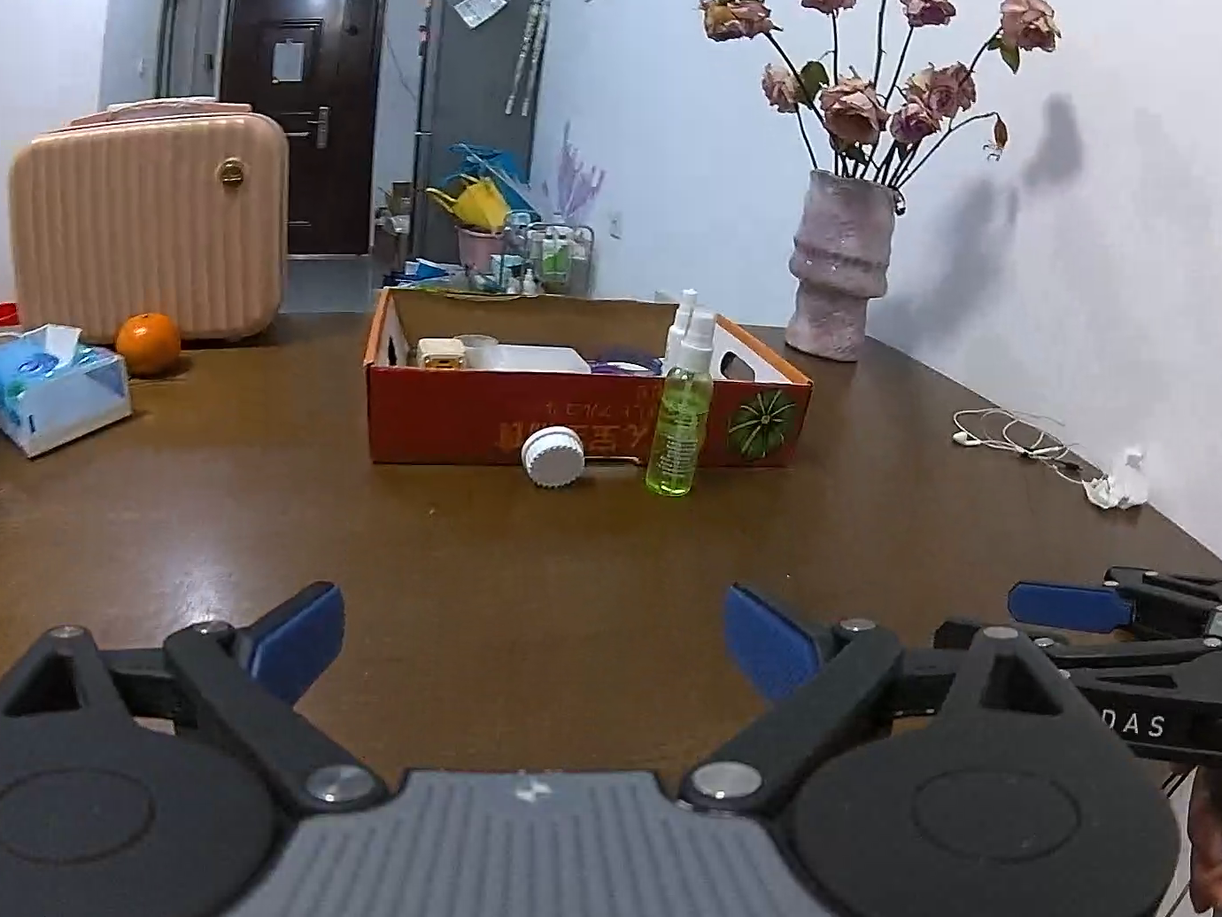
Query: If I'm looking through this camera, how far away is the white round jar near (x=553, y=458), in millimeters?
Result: approximately 428 millimeters
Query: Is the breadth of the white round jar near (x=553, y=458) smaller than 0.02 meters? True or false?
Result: false
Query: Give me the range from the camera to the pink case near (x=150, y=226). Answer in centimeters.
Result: approximately 55.4 centimeters
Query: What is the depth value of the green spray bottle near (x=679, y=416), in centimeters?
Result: approximately 42.5 centimeters
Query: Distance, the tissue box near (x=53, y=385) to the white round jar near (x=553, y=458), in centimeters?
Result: approximately 37.5 centimeters
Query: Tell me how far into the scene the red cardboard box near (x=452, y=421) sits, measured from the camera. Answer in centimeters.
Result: approximately 44.2 centimeters
